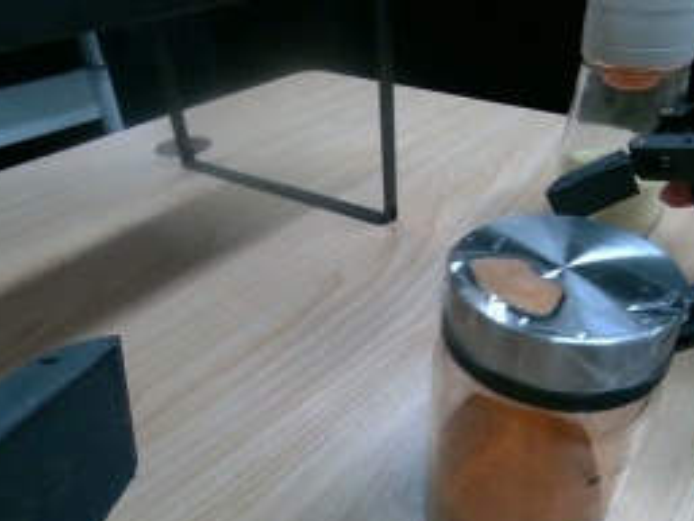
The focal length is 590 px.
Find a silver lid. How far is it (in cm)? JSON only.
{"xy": [565, 303], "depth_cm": 12.9}
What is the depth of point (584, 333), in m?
0.12
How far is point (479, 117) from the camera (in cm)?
58.0
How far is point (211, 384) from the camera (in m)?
0.26
